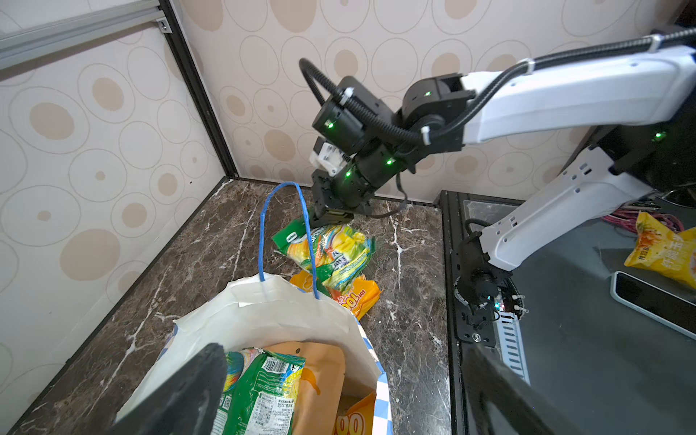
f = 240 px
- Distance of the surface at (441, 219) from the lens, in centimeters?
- about 67.4 centimeters
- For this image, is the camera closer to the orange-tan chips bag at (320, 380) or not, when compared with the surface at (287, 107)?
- yes
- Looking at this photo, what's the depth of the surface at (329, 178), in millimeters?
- about 377 millimeters
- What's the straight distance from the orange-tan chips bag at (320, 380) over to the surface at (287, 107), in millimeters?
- about 625 millimeters
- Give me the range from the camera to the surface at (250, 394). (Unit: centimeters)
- about 29.7 centimeters
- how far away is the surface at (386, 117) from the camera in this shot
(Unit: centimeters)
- about 28.9 centimeters
